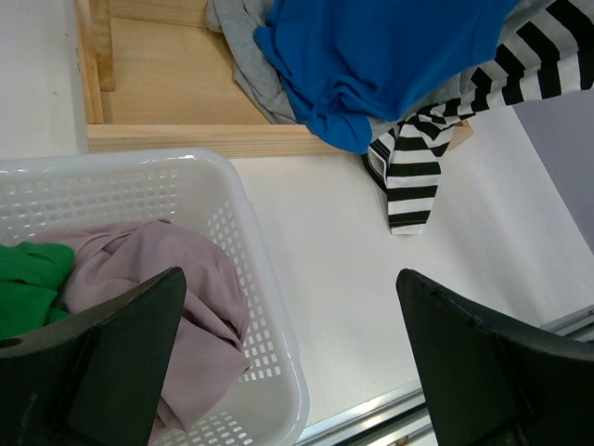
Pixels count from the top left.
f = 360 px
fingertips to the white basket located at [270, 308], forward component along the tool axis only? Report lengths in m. That'd be 0.063 m.
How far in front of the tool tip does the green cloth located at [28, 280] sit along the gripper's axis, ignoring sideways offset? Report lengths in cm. 5.4 cm forward.
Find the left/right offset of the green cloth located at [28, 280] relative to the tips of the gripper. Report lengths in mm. Probably 193 mm left.
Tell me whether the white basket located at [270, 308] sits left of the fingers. Yes
